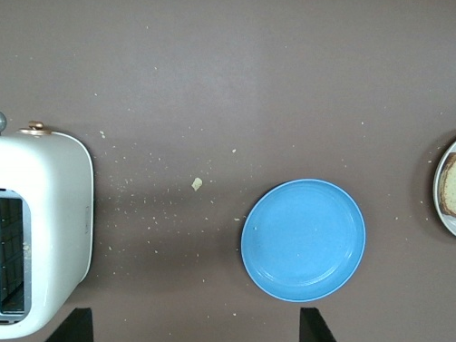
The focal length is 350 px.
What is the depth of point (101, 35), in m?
0.491
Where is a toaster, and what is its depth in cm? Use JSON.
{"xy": [53, 216], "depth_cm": 37.3}
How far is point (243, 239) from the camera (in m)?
0.538
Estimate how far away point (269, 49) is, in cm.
51.7
